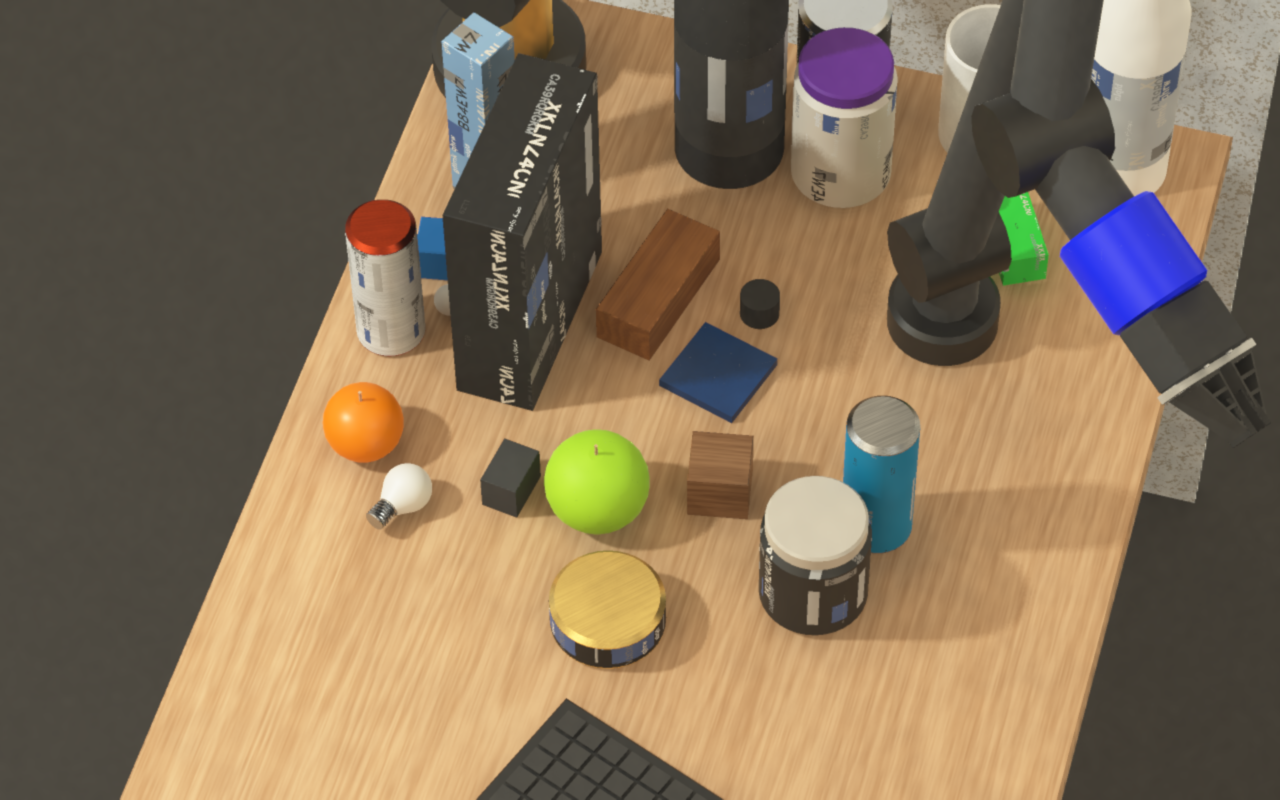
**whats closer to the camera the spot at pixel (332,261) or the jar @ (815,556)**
The jar @ (815,556), it seems.

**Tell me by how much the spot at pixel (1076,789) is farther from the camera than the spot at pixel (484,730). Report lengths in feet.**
3.2 ft, approximately.

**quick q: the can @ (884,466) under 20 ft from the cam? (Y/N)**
Y.

